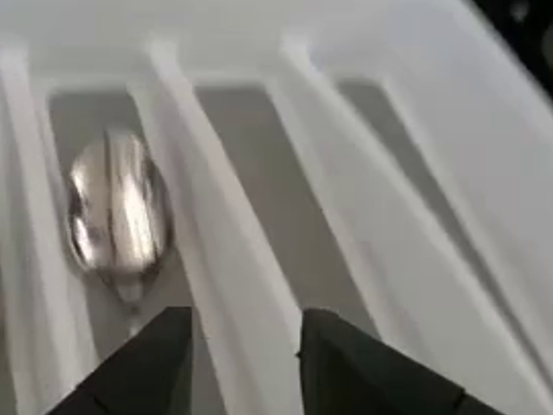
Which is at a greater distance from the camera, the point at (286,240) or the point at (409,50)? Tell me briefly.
The point at (409,50) is farther.

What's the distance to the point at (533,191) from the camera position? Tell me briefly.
About 253 mm.

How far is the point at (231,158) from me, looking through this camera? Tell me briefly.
Its depth is about 254 mm.

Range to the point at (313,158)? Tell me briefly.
I'd estimate 264 mm.

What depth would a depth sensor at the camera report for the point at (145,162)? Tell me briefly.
Depth: 205 mm.

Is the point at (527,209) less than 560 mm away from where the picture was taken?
Yes.

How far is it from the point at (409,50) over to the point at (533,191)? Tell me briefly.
Just about 86 mm.

